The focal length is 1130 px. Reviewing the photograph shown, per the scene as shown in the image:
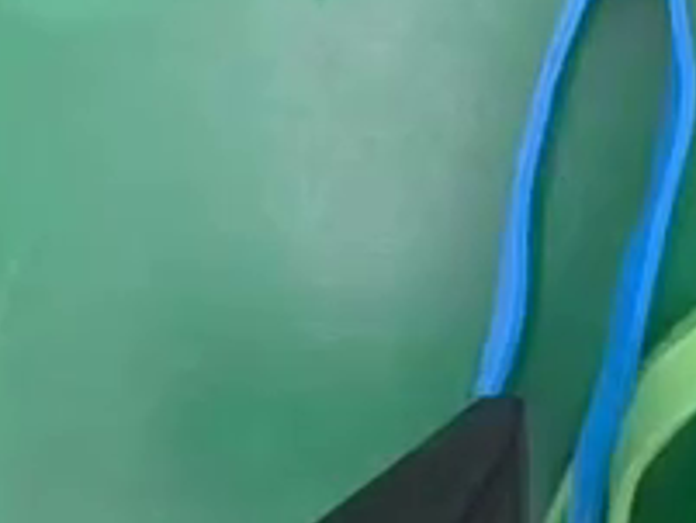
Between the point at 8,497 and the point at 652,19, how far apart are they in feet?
0.289

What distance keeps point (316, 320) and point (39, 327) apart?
31mm

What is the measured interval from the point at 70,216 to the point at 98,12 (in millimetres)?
22

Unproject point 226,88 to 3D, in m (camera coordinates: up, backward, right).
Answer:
(0.019, -0.125, -0.012)

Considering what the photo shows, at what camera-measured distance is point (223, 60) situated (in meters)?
0.124

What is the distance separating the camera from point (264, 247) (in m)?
0.125

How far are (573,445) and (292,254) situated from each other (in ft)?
0.120

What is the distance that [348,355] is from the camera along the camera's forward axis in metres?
0.124

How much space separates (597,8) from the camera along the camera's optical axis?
0.115 m

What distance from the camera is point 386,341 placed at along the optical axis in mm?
123

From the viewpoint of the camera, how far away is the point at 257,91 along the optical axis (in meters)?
0.124

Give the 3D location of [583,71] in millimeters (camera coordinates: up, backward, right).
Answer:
(20, -116, 25)

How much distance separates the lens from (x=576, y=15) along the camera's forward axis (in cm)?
11.5

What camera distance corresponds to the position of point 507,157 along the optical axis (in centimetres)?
11.9

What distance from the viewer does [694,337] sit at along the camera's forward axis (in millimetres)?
109

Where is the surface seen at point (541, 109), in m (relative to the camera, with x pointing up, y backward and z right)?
(0.016, -0.117, 0.020)

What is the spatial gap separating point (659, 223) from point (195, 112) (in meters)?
0.051

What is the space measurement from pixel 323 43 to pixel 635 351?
47mm
